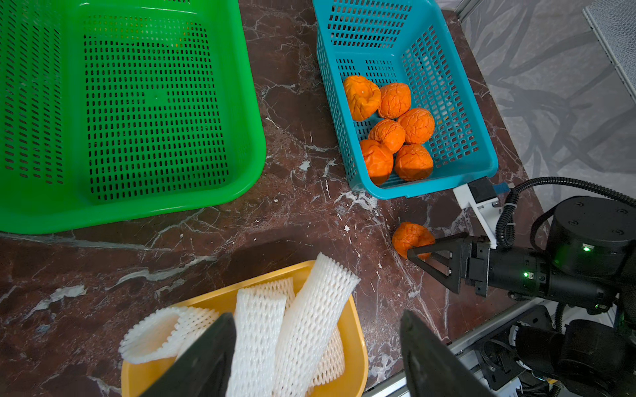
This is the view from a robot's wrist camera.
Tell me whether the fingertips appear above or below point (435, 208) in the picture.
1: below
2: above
1
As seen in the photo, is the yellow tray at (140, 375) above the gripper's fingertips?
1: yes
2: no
2
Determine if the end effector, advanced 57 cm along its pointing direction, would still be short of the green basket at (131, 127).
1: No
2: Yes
1
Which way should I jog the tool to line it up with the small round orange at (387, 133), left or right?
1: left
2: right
2
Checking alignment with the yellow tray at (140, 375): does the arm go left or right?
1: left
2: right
1
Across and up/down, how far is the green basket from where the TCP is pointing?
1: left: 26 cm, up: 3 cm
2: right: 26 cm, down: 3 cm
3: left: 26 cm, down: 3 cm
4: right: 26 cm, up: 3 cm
1
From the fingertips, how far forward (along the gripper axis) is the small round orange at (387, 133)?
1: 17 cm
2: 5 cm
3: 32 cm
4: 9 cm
3
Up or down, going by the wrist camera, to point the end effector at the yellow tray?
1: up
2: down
2
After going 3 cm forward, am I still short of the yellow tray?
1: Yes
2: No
1
